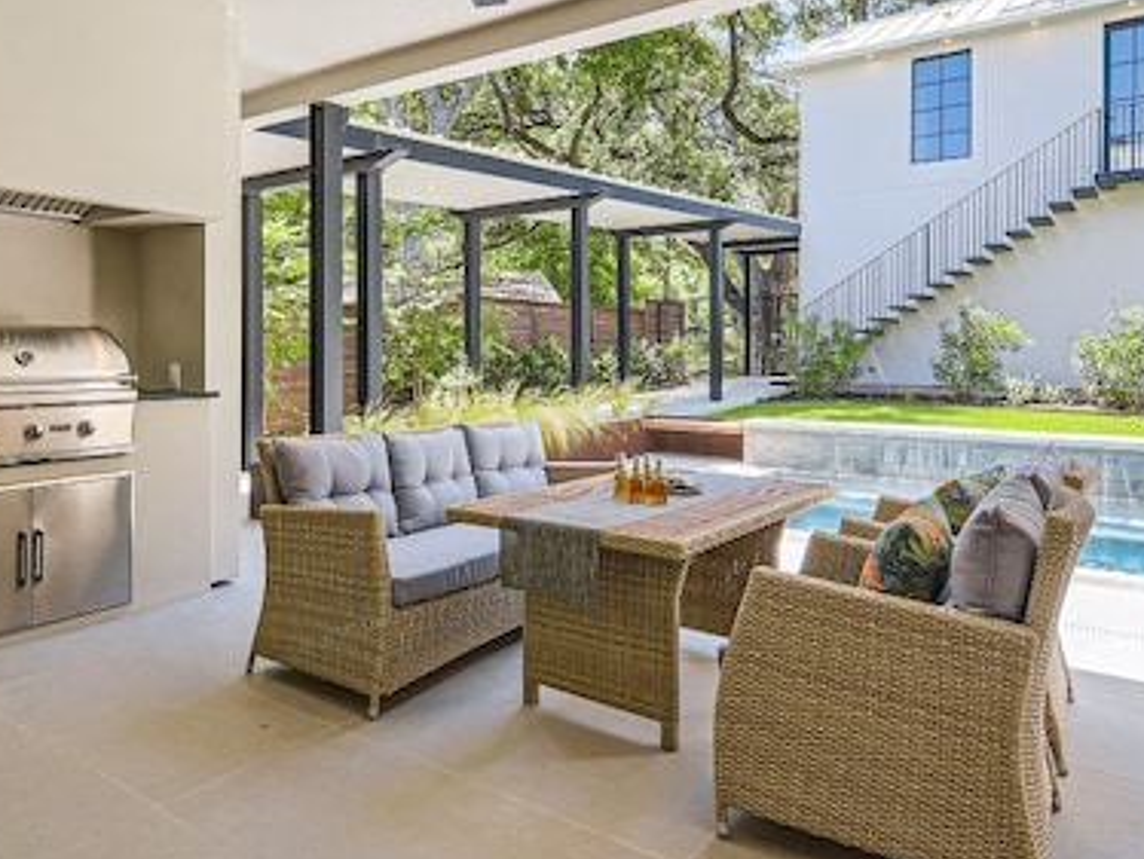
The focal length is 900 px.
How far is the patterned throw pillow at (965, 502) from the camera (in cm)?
273.0
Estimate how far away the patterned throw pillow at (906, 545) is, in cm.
240.2
